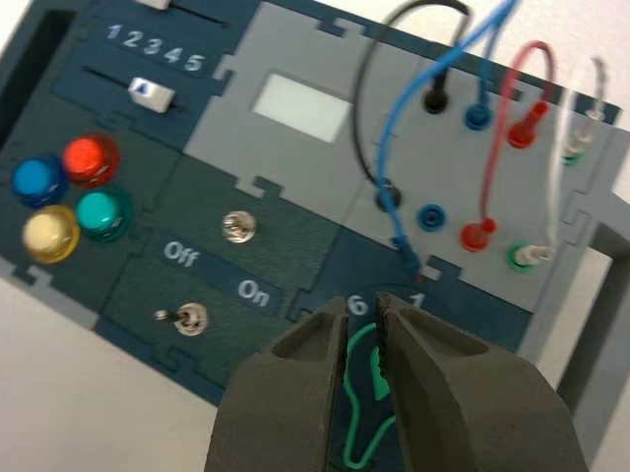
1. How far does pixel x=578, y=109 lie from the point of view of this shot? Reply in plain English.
Pixel x=578, y=109 lies at roughly 0.195 m from the camera.
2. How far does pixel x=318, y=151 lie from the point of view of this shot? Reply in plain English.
Pixel x=318, y=151 lies at roughly 0.219 m from the camera.
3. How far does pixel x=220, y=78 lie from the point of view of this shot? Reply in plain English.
Pixel x=220, y=78 lies at roughly 0.237 m from the camera.
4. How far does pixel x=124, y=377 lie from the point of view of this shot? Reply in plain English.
Pixel x=124, y=377 lies at roughly 0.304 m from the camera.
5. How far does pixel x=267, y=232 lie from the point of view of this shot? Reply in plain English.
Pixel x=267, y=232 lies at roughly 0.217 m from the camera.
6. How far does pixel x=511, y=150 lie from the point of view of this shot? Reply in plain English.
Pixel x=511, y=150 lies at roughly 0.198 m from the camera.
